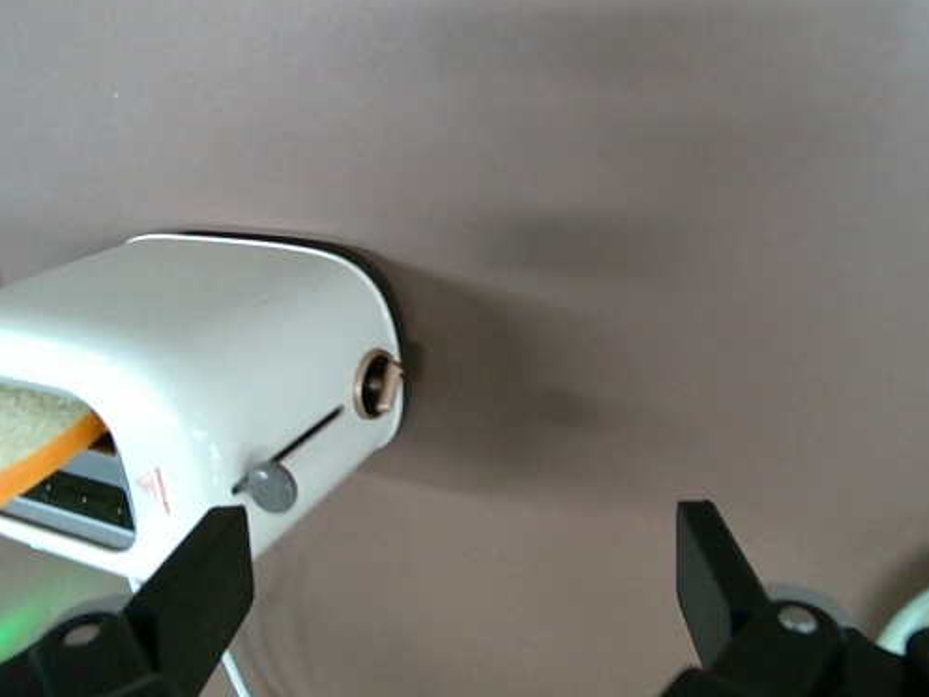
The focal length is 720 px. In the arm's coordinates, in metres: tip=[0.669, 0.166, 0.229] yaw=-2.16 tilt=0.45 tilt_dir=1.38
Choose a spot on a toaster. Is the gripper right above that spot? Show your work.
Toaster: pixel (227, 341)
Where the gripper would land: (686, 227)
Offset right in the picture ≈ -0.185 m
Offset up in the picture ≈ -0.040 m
Picture right, in the arm's axes = (cos(yaw), sin(yaw)) = (cos(-2.16), sin(-2.16)) = (-0.556, -0.831)
Picture up, in the arm's axes = (-sin(yaw), cos(yaw)) = (0.831, -0.556)
Move = offset right × picture right + offset up × picture up = -0.185 × (-0.556, -0.831) + (-0.040) × (0.831, -0.556) = (0.070, 0.176) m
New position = tip + move = (0.669, 0.166) + (0.070, 0.176) = (0.739, 0.342) m
Length of the move = √(0.070² + 0.176²) = 0.189 m
Lined up (within 0.02 m)? 0.189 ≥ 0.02, so no
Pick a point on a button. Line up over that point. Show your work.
Button: pixel (270, 486)
Where the gripper would land: (686, 227)
Offset right in the picture ≈ -0.145 m
Offset up in the picture ≈ -0.091 m
Picture right, in the arm's axes = (cos(yaw), sin(yaw)) = (cos(-2.16), sin(-2.16)) = (-0.556, -0.831)
Picture up, in the arm's axes = (-sin(yaw), cos(yaw)) = (0.831, -0.556)
Move = offset right × picture right + offset up × picture up = -0.145 × (-0.556, -0.831) + (-0.091) × (0.831, -0.556) = (0.005, 0.171) m
New position = tip + move = (0.669, 0.166) + (0.005, 0.171) = (0.674, 0.337) m
Length of the move = √(0.005² + 0.171²) = 0.171 m
Lined up already (within 0.02 m)? 0.171 ≥ 0.02, so no
